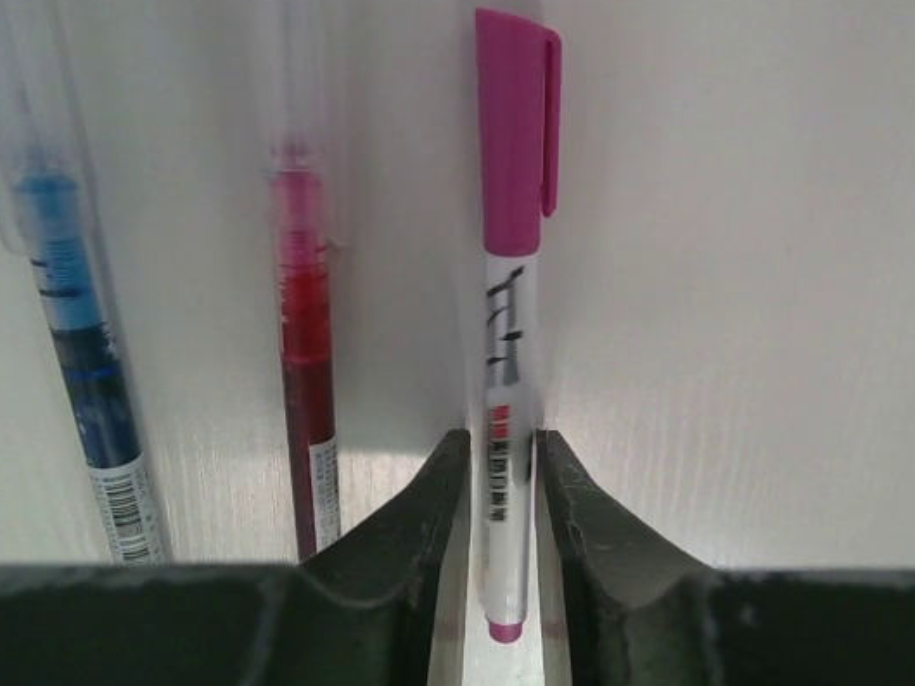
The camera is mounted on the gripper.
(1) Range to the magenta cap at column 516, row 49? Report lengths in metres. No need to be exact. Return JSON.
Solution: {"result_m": 0.11}
